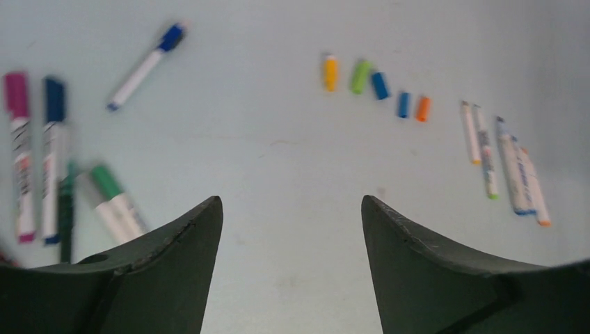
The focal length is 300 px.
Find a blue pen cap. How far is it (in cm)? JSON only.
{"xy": [54, 85], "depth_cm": 25.4}
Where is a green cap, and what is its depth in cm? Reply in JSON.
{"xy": [109, 188], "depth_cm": 25.4}
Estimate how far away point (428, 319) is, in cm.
7.7
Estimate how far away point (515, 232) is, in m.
0.406
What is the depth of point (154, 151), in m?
0.278
